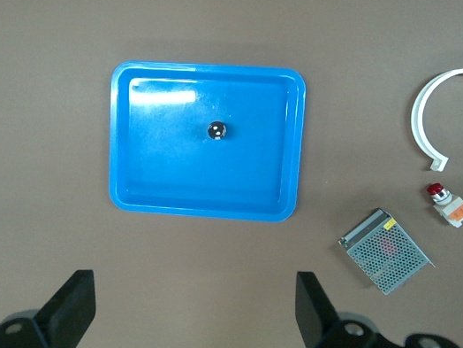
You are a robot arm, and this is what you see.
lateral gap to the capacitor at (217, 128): right 0.011 metres
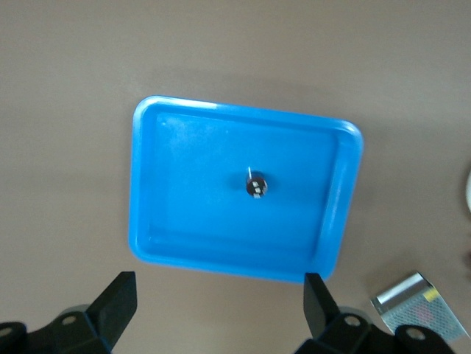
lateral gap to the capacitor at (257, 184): right 0.038 metres
